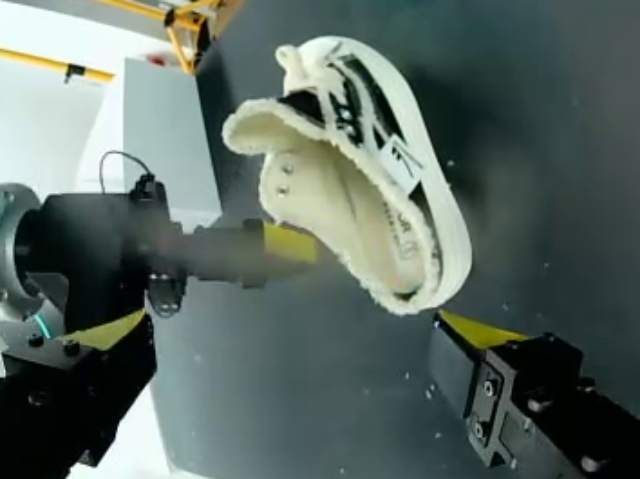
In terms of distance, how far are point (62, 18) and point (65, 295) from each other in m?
2.193

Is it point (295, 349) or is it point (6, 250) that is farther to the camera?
point (295, 349)

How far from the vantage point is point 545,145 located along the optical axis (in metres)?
0.223

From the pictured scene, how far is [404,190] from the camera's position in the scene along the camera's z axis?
9.06 inches

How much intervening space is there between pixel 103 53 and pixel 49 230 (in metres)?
2.246

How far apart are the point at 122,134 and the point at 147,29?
6.373ft

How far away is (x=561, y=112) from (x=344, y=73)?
0.161 m

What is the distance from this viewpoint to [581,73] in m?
0.198

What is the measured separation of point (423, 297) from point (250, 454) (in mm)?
363

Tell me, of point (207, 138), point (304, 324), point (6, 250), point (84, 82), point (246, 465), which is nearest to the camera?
point (6, 250)

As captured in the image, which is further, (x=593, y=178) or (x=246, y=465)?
(x=246, y=465)

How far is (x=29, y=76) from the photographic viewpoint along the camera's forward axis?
1.419 metres

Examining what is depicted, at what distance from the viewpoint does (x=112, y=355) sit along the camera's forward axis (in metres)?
0.086

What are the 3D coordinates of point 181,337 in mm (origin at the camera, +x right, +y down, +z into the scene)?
(-226, 168, 595)

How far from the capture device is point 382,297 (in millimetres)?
260

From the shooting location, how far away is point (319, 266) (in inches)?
14.76

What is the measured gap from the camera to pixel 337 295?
35.6cm

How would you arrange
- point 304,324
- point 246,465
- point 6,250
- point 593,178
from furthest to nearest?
point 246,465 → point 304,324 → point 593,178 → point 6,250

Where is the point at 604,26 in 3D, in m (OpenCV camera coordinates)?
(0.203, -0.136, 0.178)

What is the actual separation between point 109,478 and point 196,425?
114.5 cm

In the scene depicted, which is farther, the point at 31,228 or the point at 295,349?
the point at 295,349

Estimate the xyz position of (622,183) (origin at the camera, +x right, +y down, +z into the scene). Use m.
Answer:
(0.192, -0.027, 0.183)

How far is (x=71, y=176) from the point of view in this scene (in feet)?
5.017
